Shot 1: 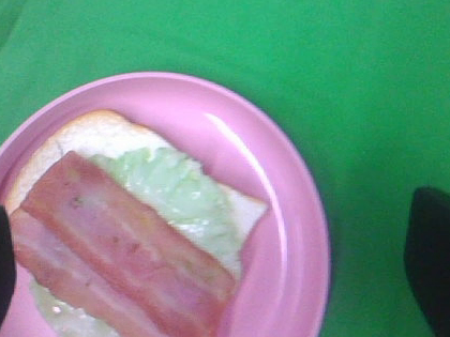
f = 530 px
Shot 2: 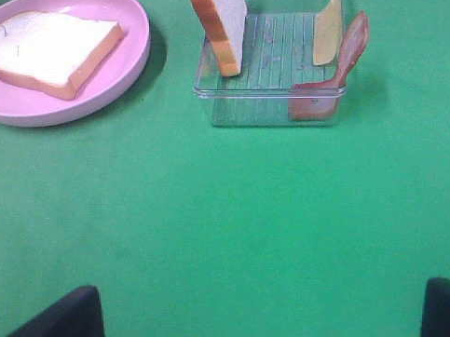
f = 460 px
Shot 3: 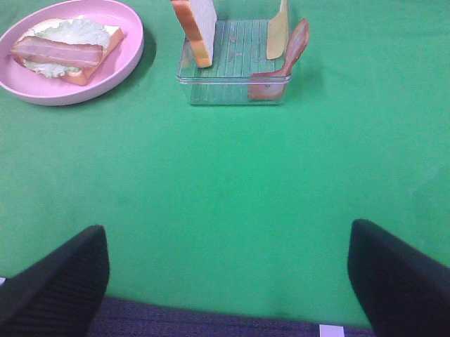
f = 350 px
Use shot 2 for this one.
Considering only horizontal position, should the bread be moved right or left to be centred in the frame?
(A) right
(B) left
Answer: (A)
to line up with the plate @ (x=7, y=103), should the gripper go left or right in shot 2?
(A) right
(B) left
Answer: (B)
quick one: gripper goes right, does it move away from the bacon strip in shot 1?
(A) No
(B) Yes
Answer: (B)
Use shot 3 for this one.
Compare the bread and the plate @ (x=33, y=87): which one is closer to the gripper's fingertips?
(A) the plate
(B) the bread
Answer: (B)
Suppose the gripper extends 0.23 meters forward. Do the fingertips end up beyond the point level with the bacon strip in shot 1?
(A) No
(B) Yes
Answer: (B)
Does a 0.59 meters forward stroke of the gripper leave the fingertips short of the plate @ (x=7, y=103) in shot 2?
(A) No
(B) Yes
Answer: (A)
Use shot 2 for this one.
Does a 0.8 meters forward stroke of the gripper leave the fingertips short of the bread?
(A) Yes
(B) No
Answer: (B)
